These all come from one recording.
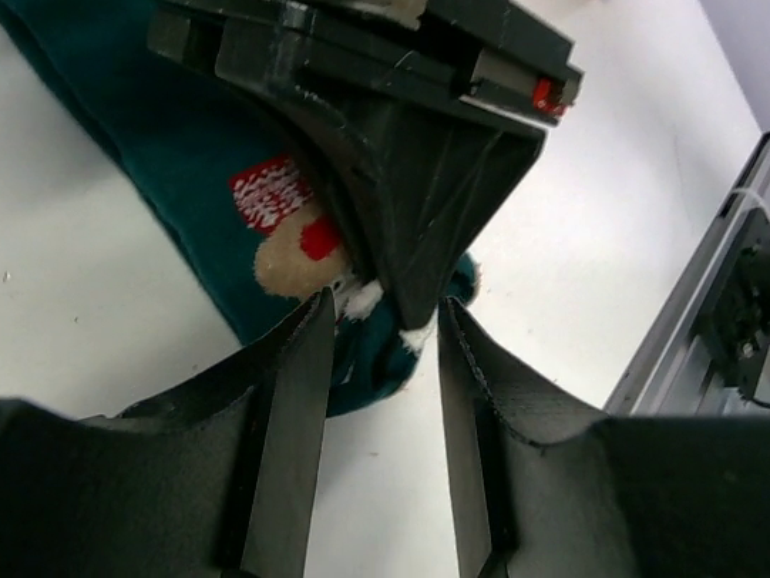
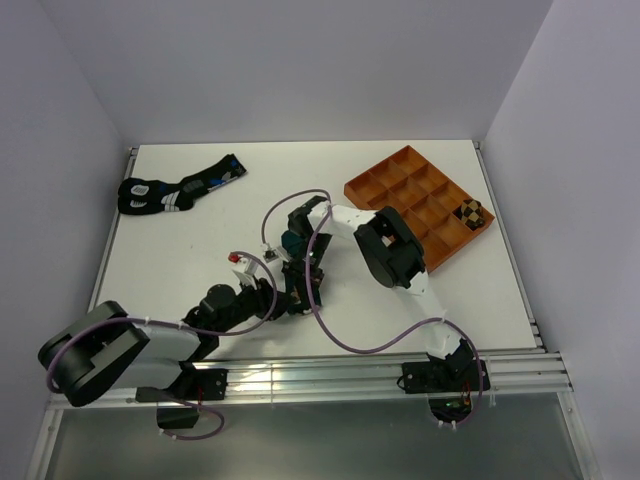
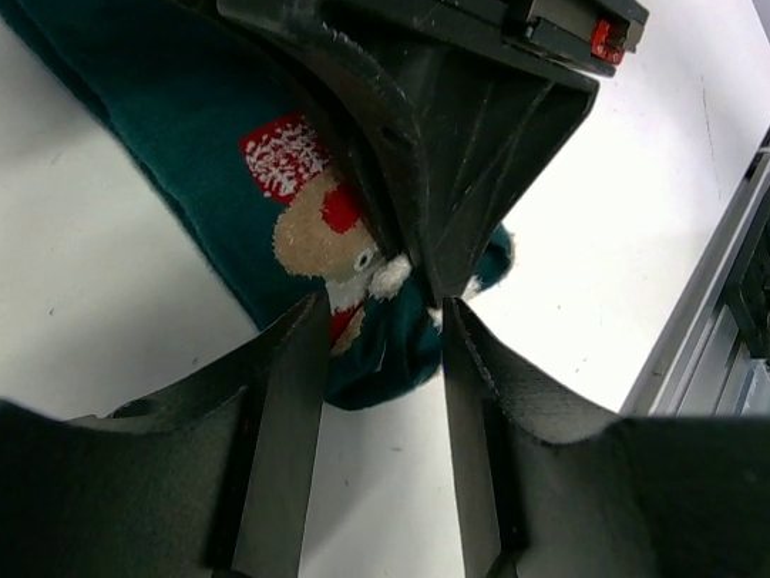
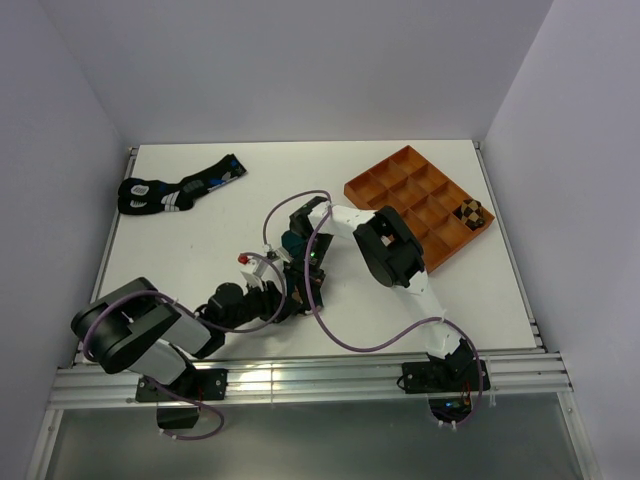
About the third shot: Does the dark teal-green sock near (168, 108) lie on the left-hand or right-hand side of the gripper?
Left.
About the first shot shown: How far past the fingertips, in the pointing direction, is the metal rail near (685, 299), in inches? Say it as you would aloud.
Five inches.
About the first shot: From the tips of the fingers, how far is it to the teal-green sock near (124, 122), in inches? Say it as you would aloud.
Four inches.
